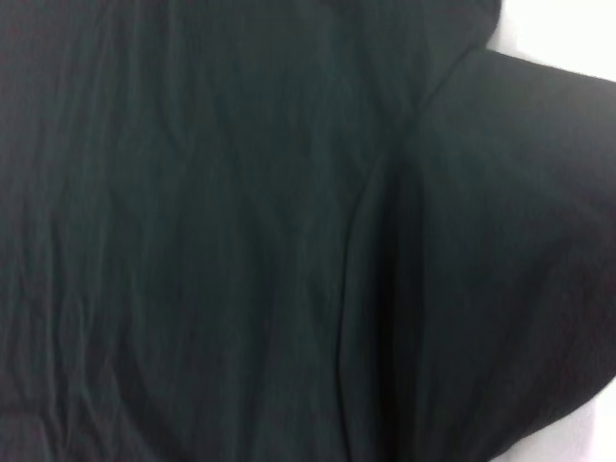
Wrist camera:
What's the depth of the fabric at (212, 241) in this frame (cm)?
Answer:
Maybe 28.2 cm.
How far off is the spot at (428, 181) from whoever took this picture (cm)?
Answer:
About 22.6 cm from the camera.
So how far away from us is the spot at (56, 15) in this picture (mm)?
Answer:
I'd say 405 mm.
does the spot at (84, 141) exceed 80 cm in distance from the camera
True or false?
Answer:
False.
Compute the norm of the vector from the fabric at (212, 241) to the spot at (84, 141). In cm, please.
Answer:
Somewhere around 13.0 cm.
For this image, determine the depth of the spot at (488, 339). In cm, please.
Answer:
20.1 cm from the camera.
